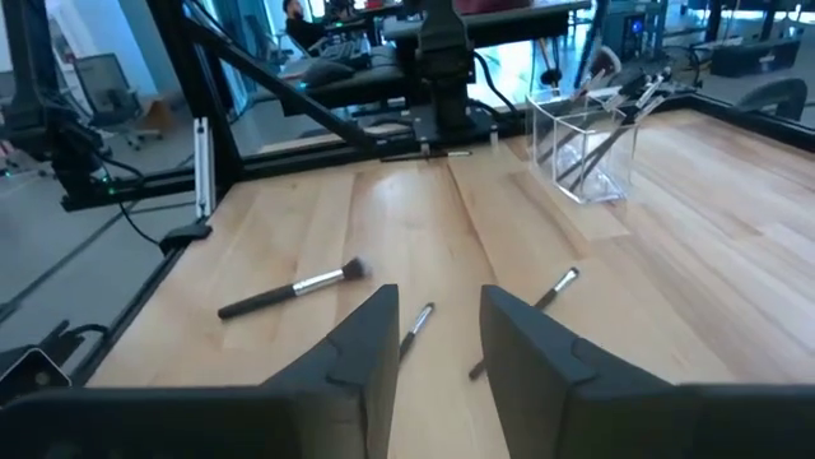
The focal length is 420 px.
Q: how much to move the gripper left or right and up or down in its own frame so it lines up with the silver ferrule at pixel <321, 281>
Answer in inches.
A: left by 3.4 and down by 4.7
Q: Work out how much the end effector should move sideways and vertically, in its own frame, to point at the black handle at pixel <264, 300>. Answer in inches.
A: left by 5.3 and down by 5.0
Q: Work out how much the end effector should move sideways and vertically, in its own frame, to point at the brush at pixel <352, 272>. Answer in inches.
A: left by 2.3 and down by 4.4
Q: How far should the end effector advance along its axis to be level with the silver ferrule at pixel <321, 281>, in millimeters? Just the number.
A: 243
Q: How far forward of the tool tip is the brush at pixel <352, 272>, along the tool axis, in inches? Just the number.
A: 9.8
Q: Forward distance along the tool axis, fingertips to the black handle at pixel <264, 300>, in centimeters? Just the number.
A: 22.5
